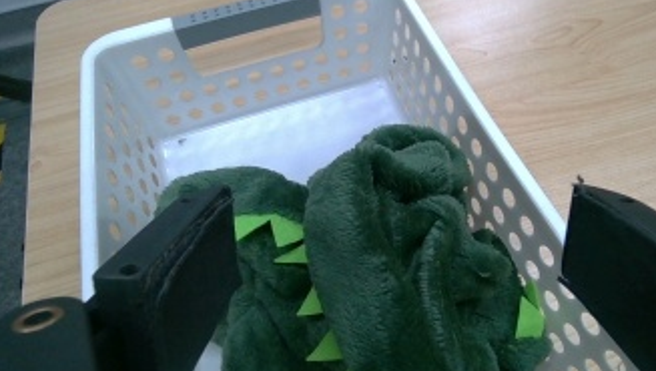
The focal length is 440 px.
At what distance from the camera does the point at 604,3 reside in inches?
12.81

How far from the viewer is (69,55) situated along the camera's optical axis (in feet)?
1.11

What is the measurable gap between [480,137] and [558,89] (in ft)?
0.46

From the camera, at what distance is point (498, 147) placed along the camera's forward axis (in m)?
0.18

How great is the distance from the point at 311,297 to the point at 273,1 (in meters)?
0.17

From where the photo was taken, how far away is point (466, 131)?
19.8cm

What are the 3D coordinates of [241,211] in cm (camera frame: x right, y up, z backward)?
(-3.4, -1.0, -17.7)

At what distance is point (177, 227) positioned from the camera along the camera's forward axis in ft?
0.26

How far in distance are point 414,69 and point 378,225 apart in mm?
141

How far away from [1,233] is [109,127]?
955 mm

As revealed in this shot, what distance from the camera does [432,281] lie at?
131 millimetres

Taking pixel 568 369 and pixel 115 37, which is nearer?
pixel 568 369

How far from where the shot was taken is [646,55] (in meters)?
0.29

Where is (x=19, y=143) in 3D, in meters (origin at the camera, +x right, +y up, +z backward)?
(-0.736, 0.101, -1.082)

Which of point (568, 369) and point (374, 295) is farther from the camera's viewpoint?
point (568, 369)

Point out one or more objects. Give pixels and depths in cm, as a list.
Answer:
- dark green plush toy (382, 275): 12.2 cm
- white perforated basket (492, 157): 18.2 cm

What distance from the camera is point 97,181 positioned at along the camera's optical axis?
185 millimetres

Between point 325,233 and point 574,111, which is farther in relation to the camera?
point 574,111
